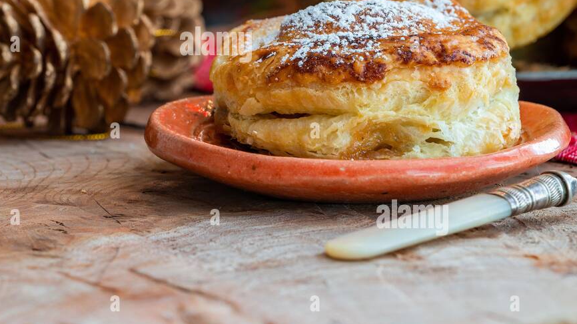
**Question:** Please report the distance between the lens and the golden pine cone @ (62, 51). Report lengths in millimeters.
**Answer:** I'd estimate 542 millimeters.

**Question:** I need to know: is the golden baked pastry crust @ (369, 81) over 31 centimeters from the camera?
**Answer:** Yes

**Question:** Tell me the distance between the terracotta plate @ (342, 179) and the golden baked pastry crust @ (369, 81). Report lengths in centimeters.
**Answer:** It's about 3.1 centimeters.

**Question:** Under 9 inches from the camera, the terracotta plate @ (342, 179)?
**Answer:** No

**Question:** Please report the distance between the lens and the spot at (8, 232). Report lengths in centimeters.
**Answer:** The spot at (8, 232) sits about 44.0 centimeters away.

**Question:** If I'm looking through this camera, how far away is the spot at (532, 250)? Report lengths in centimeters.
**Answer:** Roughly 42.1 centimeters.

